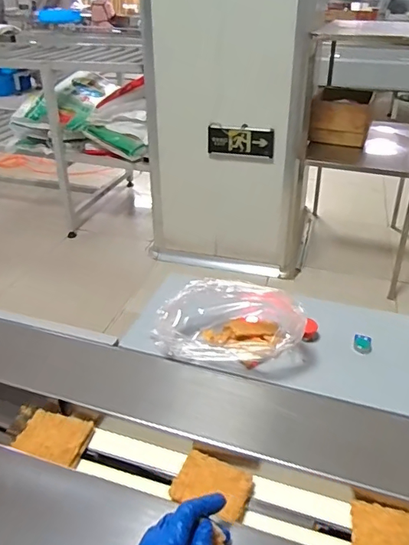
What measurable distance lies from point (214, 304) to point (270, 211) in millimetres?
1374

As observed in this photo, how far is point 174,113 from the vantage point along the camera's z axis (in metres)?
2.051

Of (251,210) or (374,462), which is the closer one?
(374,462)

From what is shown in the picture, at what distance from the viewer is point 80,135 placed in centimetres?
242.5

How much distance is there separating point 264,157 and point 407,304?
0.999 meters

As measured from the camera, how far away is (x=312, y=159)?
215.6 cm

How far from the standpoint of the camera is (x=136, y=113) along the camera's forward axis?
7.361 ft

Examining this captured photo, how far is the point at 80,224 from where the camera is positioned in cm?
284.5

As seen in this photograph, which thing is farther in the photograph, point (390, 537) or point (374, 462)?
point (374, 462)

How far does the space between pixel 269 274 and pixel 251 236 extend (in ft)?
0.697

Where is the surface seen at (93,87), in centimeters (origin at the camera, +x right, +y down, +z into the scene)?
(-68.0, -113.8, 262.9)

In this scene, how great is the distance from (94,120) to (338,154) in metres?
1.270

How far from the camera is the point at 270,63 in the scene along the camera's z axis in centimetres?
182.3

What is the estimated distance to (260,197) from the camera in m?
2.184

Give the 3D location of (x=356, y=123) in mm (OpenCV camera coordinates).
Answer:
(702, -692, 1995)

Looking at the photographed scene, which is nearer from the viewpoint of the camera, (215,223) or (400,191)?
(215,223)

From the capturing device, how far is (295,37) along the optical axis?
5.619 feet

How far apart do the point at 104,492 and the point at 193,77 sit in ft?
5.703

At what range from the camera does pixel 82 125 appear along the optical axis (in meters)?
2.332

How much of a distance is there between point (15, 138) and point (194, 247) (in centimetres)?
122.6

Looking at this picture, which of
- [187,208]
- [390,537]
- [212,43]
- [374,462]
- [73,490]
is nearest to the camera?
[390,537]

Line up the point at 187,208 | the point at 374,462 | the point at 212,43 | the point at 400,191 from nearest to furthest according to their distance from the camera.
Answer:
1. the point at 374,462
2. the point at 212,43
3. the point at 187,208
4. the point at 400,191

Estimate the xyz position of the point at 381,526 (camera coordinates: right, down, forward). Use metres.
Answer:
(0.206, 0.287, 0.575)
